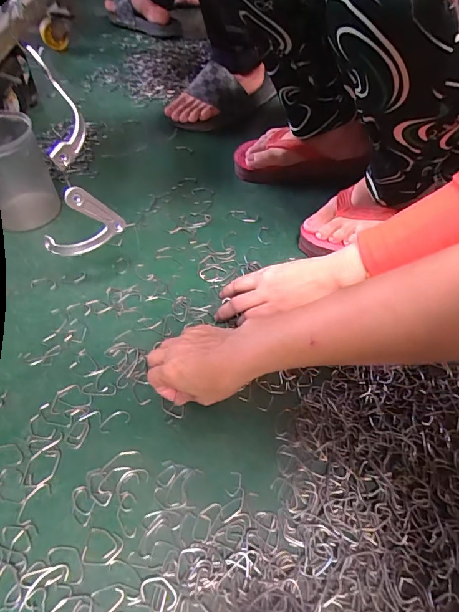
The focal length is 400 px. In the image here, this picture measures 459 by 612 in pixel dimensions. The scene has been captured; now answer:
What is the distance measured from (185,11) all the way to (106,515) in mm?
1215

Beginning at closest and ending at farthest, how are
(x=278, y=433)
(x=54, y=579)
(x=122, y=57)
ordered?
(x=54, y=579) < (x=278, y=433) < (x=122, y=57)

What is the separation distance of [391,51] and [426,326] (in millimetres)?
208

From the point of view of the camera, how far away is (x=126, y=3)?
1.01 meters

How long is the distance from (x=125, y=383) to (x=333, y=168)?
476mm

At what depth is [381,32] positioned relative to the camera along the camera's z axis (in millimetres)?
288

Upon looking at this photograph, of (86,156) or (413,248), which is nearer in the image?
(413,248)

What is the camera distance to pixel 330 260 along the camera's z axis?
43.5 centimetres

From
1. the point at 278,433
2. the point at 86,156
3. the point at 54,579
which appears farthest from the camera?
the point at 86,156

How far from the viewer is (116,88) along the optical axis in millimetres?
864

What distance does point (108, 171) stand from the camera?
671 millimetres

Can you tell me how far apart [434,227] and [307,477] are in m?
0.26

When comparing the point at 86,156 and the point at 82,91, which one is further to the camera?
the point at 82,91

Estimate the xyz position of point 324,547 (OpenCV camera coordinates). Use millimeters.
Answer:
(79, 201, 329)

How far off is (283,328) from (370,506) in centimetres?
18.2

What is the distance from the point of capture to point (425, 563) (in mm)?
324

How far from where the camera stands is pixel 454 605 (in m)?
0.31

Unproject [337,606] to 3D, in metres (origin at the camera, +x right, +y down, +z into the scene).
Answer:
(0.084, 0.234, 0.307)

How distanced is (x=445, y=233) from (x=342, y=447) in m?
0.22

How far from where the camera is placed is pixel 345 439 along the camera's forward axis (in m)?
0.39

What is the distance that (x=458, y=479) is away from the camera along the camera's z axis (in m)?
0.37

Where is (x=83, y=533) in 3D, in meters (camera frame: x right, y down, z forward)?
(-0.126, 0.196, 0.341)

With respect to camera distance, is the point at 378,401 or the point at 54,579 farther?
the point at 378,401
